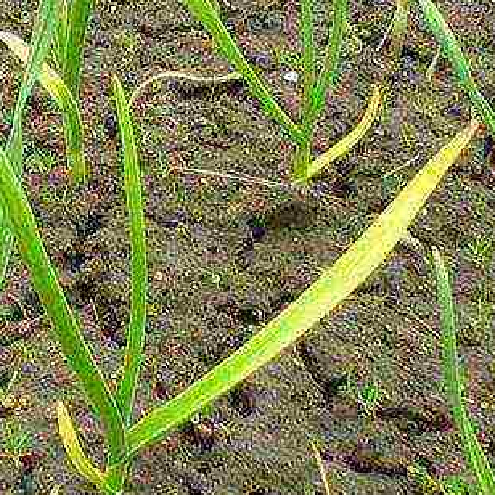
| length (the leaf blade at [306, 302]) (inches) | 6 |
